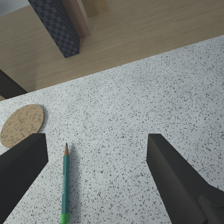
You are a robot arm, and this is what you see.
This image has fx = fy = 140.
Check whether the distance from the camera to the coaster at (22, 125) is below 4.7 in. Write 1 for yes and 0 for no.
0
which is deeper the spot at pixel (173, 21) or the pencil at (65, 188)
The spot at pixel (173, 21), I'd say.
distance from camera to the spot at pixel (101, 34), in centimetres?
I'd estimate 189.3 cm.
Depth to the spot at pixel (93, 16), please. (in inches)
Maybe 88.7 in.
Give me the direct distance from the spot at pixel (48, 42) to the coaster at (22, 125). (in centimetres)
~236.7 cm
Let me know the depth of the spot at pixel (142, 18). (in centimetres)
Approximately 183.4 cm.
